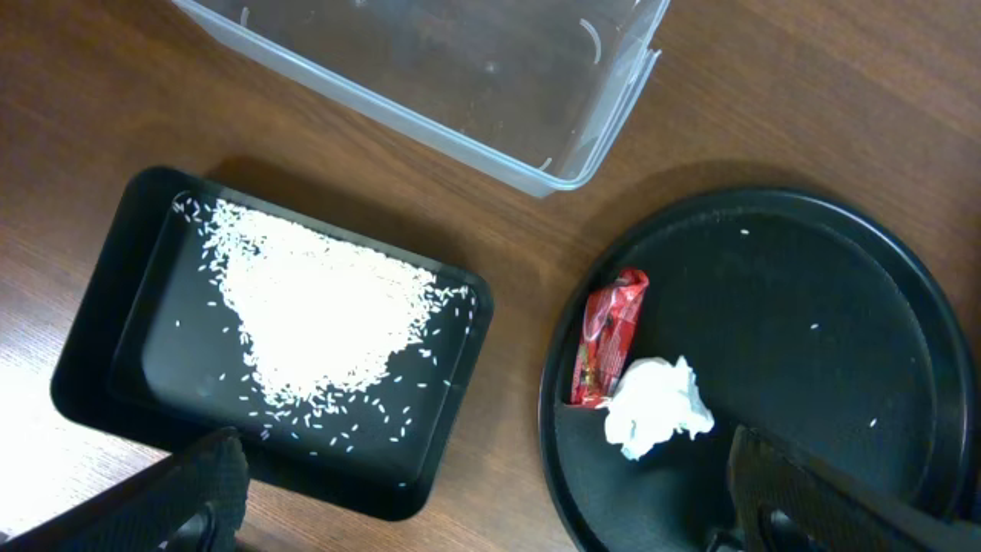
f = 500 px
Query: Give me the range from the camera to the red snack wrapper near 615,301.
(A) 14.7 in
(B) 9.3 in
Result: (A) 14.7 in
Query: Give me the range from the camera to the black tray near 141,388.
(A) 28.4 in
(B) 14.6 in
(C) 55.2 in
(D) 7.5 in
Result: (B) 14.6 in
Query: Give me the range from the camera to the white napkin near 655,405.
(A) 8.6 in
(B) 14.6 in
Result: (B) 14.6 in
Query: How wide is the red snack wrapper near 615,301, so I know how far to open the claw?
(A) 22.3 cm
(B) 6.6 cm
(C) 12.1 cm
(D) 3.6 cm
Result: (D) 3.6 cm
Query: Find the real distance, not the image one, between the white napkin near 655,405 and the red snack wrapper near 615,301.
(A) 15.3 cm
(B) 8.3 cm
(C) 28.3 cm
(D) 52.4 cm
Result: (B) 8.3 cm
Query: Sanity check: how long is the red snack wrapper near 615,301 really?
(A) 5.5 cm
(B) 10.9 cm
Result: (B) 10.9 cm
